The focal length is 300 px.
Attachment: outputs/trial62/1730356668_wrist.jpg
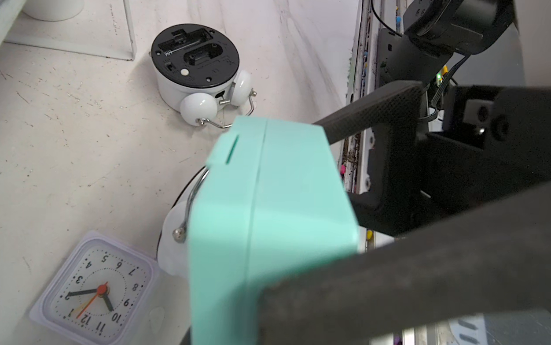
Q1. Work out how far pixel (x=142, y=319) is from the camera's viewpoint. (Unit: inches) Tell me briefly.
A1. 8.6 in or so.

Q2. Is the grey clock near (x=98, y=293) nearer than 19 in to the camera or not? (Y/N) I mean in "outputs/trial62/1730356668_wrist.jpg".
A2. Y

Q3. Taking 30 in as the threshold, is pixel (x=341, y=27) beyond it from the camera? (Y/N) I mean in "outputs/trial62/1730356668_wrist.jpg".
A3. N

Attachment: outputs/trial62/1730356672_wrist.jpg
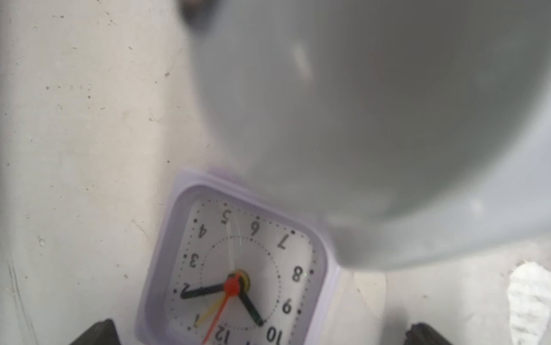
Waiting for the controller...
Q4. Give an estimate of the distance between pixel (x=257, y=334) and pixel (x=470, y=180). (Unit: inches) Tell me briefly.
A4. Straight line: 3.3 in.

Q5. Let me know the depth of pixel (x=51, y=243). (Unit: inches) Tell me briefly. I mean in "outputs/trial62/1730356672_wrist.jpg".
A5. Around 6.2 in.

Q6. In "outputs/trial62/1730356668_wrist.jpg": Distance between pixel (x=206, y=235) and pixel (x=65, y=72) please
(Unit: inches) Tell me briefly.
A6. Looks like 13.6 in.

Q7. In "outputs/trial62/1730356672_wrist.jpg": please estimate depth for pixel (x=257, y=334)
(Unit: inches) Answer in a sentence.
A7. It's roughly 3.8 in from the lens.

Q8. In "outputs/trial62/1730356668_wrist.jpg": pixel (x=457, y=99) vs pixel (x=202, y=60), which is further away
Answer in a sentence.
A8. The farther one is pixel (x=202, y=60).

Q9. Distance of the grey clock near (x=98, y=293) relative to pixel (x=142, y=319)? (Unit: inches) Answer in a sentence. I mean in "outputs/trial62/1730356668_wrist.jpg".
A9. I get 1.6 in.

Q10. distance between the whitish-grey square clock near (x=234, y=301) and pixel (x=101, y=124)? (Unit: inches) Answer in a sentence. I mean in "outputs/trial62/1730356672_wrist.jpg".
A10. The distance is about 4.4 in.

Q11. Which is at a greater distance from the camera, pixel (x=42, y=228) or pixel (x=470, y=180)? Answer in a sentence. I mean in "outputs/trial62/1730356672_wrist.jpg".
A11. The farther one is pixel (x=42, y=228).

